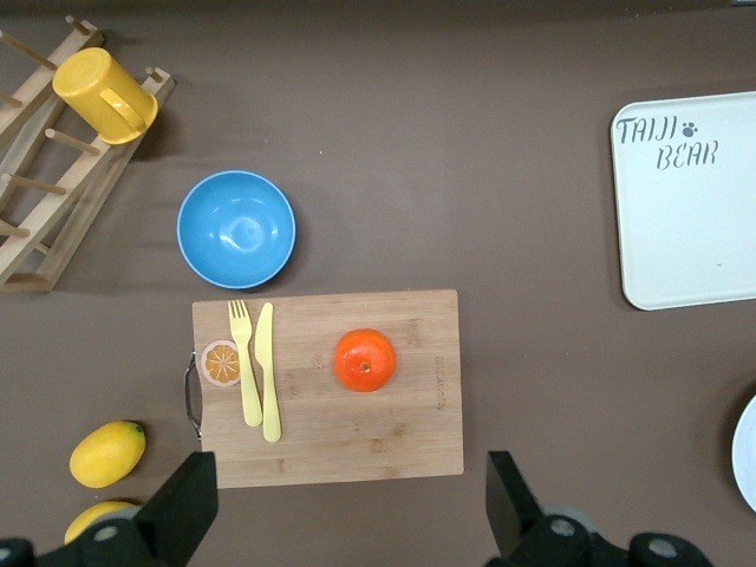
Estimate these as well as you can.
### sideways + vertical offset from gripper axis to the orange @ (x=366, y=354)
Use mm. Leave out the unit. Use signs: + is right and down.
-7, 45

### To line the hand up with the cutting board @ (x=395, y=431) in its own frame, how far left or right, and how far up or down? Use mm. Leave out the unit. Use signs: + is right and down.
26, 154

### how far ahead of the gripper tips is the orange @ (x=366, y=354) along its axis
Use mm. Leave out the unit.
357

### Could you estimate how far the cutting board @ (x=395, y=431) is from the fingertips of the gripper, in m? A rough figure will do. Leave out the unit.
0.43

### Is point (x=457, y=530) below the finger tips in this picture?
yes

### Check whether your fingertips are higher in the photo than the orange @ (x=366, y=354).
no

